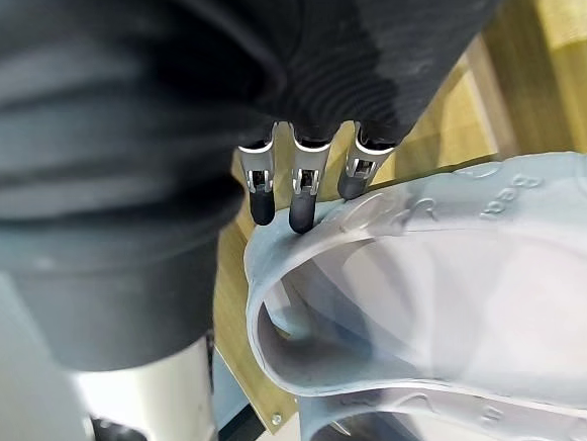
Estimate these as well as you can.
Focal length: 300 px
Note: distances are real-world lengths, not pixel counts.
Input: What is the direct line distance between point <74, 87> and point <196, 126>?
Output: approximately 16 mm
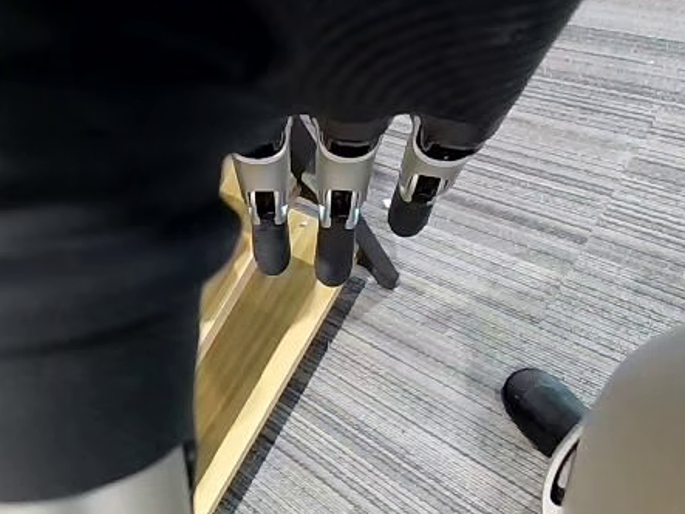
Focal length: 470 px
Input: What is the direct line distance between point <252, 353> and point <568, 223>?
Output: approximately 421 mm
